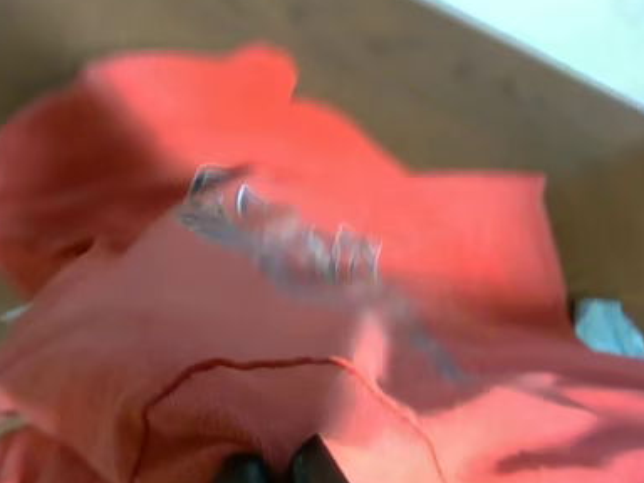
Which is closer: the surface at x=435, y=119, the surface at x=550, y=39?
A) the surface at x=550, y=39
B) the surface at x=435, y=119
B
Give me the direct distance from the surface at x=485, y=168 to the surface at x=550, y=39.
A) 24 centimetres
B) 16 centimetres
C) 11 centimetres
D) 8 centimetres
A
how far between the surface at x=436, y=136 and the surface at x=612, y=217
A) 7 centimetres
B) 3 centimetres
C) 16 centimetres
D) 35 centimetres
D
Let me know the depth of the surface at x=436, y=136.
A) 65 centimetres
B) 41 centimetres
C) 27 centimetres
A
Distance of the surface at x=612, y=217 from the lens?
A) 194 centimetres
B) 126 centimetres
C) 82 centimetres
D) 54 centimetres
C
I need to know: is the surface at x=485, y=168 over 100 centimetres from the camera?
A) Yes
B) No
B
